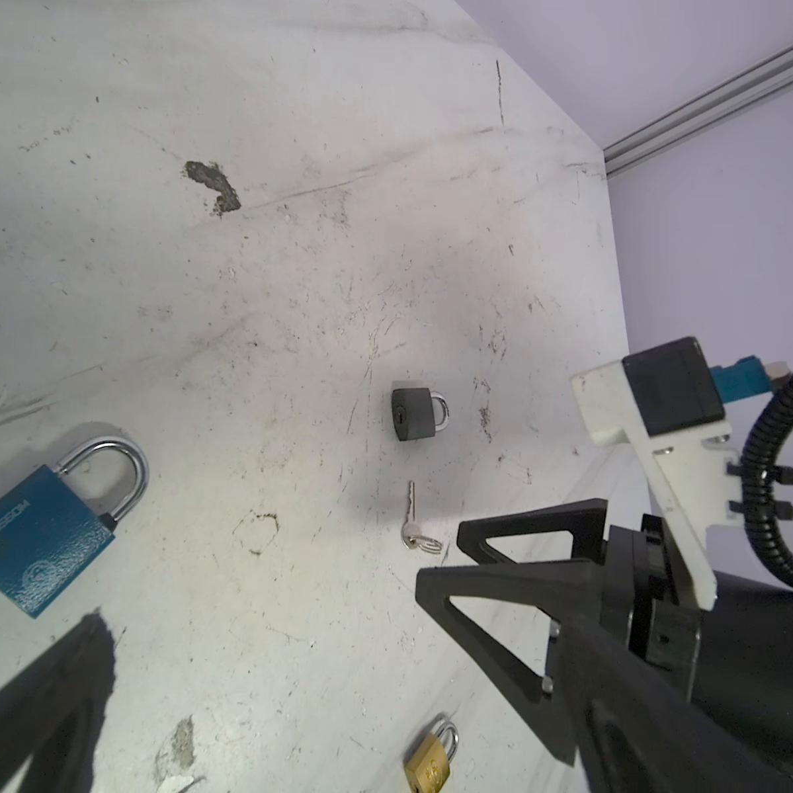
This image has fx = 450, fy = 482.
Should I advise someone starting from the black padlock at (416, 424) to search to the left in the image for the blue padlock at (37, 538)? Yes
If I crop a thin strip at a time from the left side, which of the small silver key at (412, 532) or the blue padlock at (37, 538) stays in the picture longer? The small silver key
